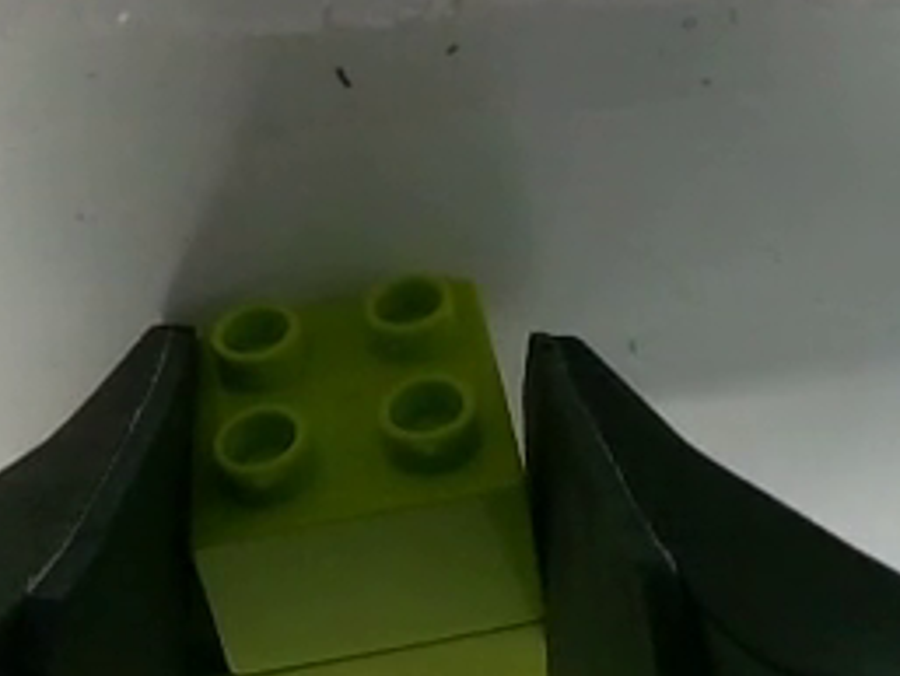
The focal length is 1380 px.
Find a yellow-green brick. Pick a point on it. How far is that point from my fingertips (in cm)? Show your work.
Where the fingertips would meet: pixel (364, 361), depth ≈ 14.9 cm
Yellow-green brick: pixel (358, 492), depth ≈ 12.4 cm
Ahead = object depth - fingertip depth = 12.4 - 14.9 = -2.5 cm
Right of the fingertips ≈ 0.0 cm
Down from the fingertips ≈ 0.8 cm
Distance = √(ahead² + right² + down²) = √((-2.5)² + 0.0² + 0.8²) = 2.6 cm
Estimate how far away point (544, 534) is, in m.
0.12
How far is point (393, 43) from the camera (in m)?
0.13
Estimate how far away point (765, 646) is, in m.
0.07
